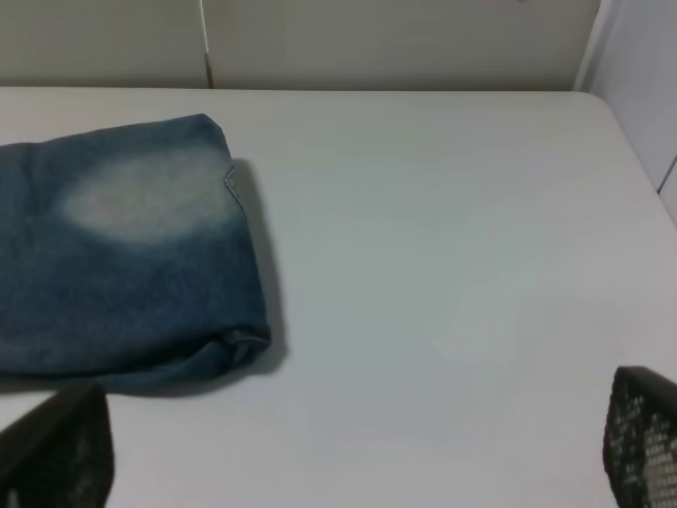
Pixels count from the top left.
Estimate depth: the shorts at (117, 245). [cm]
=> 45.4
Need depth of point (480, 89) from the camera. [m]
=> 0.726
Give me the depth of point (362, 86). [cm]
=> 71.2
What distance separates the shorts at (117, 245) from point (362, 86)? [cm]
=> 36.2
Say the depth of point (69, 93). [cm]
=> 65.4
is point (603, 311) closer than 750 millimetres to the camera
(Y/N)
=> Y
